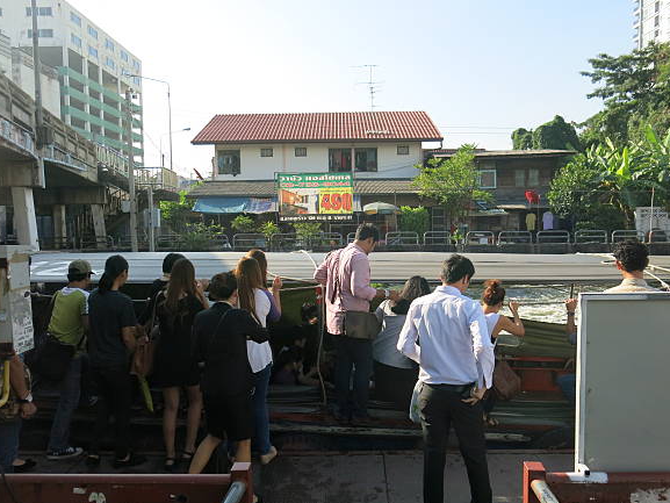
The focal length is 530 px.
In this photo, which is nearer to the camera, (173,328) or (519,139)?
(173,328)

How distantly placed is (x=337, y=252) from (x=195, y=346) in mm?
1541

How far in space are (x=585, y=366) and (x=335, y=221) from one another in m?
23.8

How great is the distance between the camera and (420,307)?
127 inches

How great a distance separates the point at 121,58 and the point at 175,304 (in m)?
79.2

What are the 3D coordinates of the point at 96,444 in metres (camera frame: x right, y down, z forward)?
(-1.83, 1.48, 4.08)

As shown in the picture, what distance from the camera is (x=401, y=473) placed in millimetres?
3970

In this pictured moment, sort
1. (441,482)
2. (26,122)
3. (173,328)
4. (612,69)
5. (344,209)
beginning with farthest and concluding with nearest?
(612,69) > (344,209) > (26,122) > (173,328) > (441,482)

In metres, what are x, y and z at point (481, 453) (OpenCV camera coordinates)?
(0.87, 1.20, 3.14)

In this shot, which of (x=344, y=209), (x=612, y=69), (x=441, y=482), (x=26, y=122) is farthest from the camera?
(x=612, y=69)

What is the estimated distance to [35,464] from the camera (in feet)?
13.4

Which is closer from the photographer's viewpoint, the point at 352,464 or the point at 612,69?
the point at 352,464

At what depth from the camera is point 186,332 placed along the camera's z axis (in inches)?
151

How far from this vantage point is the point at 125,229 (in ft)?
102

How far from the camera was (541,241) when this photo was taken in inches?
872

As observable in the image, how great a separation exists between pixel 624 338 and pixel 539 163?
88.9 feet

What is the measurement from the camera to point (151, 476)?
2.19m

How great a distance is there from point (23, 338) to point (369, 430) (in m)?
2.82

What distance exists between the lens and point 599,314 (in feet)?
7.61

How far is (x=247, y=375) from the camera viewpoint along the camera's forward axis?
3382mm

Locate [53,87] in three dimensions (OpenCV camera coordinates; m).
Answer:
(-27.47, -16.01, 51.73)

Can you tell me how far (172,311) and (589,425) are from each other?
9.02 feet

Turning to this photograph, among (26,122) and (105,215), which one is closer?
(26,122)
